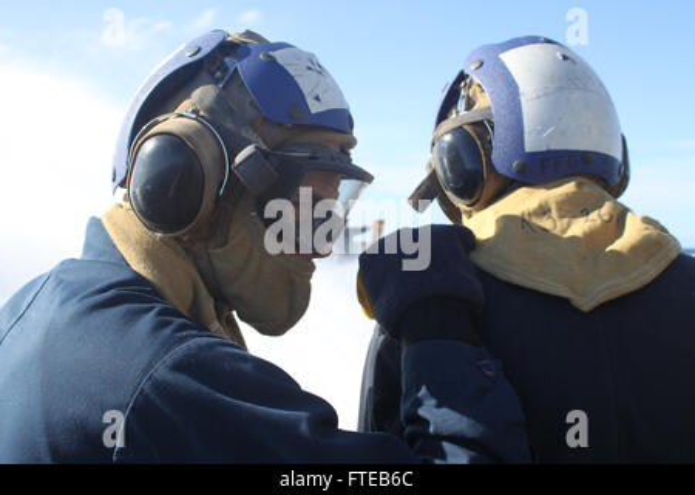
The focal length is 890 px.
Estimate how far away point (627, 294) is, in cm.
72.7
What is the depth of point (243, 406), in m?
0.687
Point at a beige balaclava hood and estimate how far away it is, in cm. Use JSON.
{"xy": [223, 242], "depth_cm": 85.1}
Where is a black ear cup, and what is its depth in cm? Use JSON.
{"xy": [176, 174], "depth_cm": 79.6}
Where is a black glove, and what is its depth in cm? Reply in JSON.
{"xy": [422, 288], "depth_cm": 71.3}
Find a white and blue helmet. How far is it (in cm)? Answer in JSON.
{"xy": [527, 122], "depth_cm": 82.5}
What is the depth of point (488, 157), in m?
0.853
